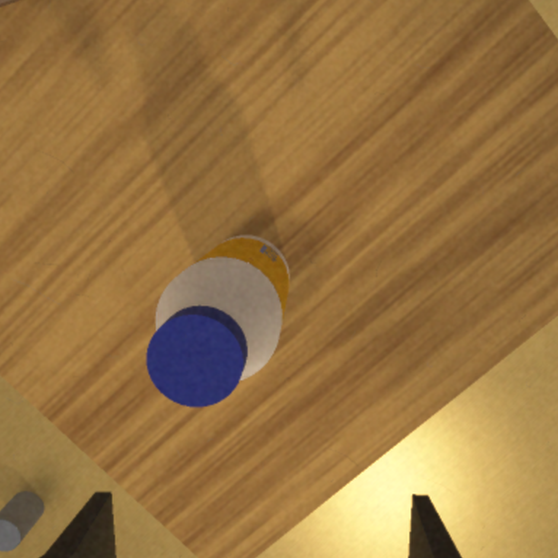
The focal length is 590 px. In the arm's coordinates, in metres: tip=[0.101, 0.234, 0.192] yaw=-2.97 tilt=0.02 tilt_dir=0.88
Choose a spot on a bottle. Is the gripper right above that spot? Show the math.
Bottle: pixel (210, 337)
Going straight down, the gripper lands at: (288, 338)
Gap right in the image ~ -0.019 m
Gap up in the image ~ 0.043 m
Image right, in the arm's axes = (cos(yaw), sin(yaw)) = (cos(-2.97), sin(-2.97)) = (-0.985, -0.171)
Image up, in the arm's axes = (-sin(yaw), cos(yaw)) = (0.171, -0.985)
Move = gap right * image right + gap up * image up = -0.019 * (-0.985, -0.171) + 0.043 * (0.171, -0.985) = (0.026, -0.039) m
Target = tip + move = (0.101, 0.234) + (0.026, -0.039) = (0.127, 0.195) m
Length of the move = sqrt(0.026**2 + (-0.039)**2) = 0.047 m
Lined up (within 0.02 m)? 0.047 >= 0.02, so no
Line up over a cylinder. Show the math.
Cylinder: pixel (13, 522)
Going straight down, the gripper lands at: (288, 338)
Gap right in the image ~ -0.156 m
Gap up in the image ~ -0.102 m
Image right, in the arm's axes = (cos(yaw), sin(yaw)) = (cos(-2.97), sin(-2.97)) = (-0.985, -0.171)
Image up, in the arm's axes = (-sin(yaw), cos(yaw)) = (0.171, -0.985)
Move = gap right * image right + gap up * image up = -0.156 * (-0.985, -0.171) + (-0.102) * (0.171, -0.985) = (0.136, 0.127) m
Target = tip + move = (0.101, 0.234) + (0.136, 0.127) = (0.237, 0.361) m
Length of the move = sqrt(0.136**2 + 0.127**2) = 0.186 m
Lined up before the move (within 0.02 m)? 0.186 >= 0.02, so no
